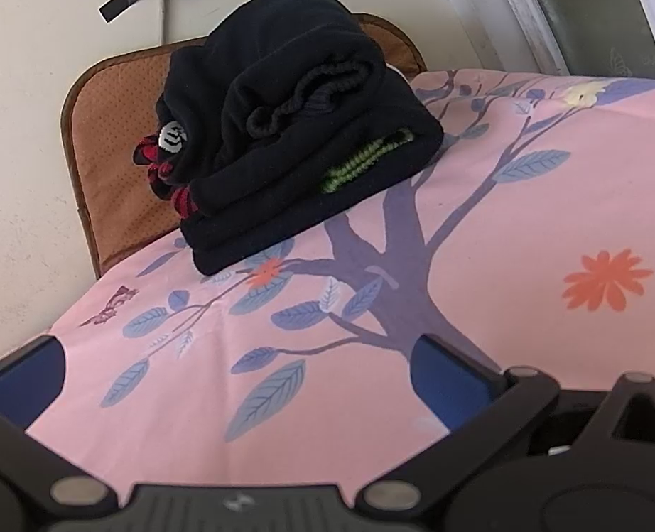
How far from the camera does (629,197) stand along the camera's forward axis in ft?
0.646

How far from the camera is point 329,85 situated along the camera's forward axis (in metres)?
0.352

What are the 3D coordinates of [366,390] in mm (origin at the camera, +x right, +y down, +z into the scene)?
(15, 47, 197)

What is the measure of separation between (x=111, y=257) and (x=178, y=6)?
29.1 centimetres

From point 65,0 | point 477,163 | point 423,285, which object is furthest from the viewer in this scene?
point 65,0

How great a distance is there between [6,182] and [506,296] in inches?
20.92

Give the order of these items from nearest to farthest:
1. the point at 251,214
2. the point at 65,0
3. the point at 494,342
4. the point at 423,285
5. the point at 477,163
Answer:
the point at 494,342, the point at 423,285, the point at 477,163, the point at 251,214, the point at 65,0

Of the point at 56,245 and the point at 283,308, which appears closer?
the point at 283,308

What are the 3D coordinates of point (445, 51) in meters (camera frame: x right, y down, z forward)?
(0.150, -0.254, 0.591)

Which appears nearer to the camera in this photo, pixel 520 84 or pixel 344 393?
pixel 344 393

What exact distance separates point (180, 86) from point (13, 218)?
275 mm

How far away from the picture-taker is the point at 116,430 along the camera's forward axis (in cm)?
25.6

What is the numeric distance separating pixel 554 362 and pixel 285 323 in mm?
142

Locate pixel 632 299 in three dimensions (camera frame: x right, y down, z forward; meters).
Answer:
(0.106, 0.014, 0.160)

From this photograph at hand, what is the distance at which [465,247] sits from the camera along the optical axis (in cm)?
23.6

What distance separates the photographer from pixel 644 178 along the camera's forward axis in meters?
0.200

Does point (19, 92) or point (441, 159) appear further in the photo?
point (19, 92)

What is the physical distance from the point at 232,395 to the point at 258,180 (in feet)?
0.587

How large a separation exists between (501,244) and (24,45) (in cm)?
51.8

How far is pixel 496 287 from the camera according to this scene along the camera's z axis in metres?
0.205

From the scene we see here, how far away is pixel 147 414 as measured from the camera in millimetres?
255

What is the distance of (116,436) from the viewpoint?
25.1 cm

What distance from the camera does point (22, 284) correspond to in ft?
1.777
